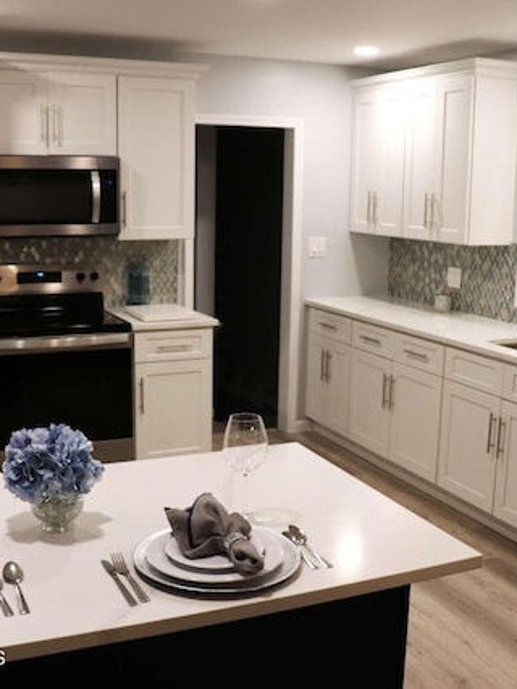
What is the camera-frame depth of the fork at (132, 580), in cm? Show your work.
Opposite edges: (113, 552), (144, 602)
Physical span parallel to the image plane: about 10.7 cm
Span in the image = sqrt((144 - 113)^2 + (602 - 552)^2) = 59 px
Focal length: about 860 px
Depth = focal length * physical span / span in the image = 860 * 10.7 / 59 = 156.0 cm
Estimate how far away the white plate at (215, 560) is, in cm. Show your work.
Opposite edges: (163, 550), (265, 557)
Physical span parallel to the image plane: about 18.2 cm
Span in the image = sqrt((265 - 163)^2 + (557 - 550)^2) = 102 px
Depth = focal length * physical span / span in the image = 860 * 18.2 / 102 = 153.5 cm
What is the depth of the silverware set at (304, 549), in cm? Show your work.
Opposite edges: (288, 525), (326, 568)
Physical span parallel to the image plane: about 11.2 cm
Span in the image = sqrt((326 - 288)^2 + (568 - 525)^2) = 57 px
Depth = focal length * physical span / span in the image = 860 * 11.2 / 57 = 169.0 cm
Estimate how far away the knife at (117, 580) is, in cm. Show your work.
Opposite edges: (103, 559), (135, 606)
Physical span parallel to the image plane: about 10.0 cm
Span in the image = sqrt((135 - 103)^2 + (606 - 559)^2) = 57 px
Depth = focal length * physical span / span in the image = 860 * 10.0 / 57 = 150.9 cm
